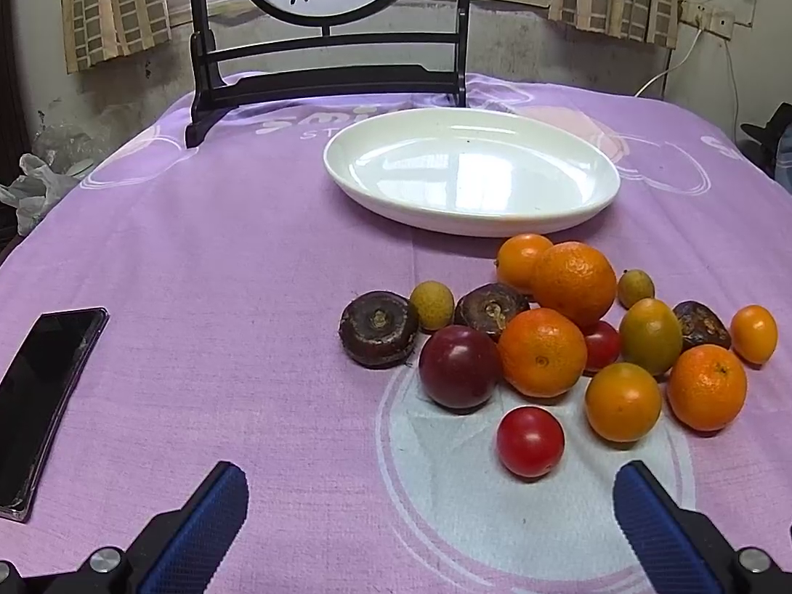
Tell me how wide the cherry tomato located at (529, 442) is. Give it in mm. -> ~30 mm
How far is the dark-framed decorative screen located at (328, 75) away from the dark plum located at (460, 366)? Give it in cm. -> ~49.3 cm
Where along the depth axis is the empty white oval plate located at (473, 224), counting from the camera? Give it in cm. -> ~28.2 cm
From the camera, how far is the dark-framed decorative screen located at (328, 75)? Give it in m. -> ~0.502 m
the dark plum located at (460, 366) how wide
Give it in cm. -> ~3.9 cm
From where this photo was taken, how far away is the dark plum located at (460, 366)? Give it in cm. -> ~20.0 cm
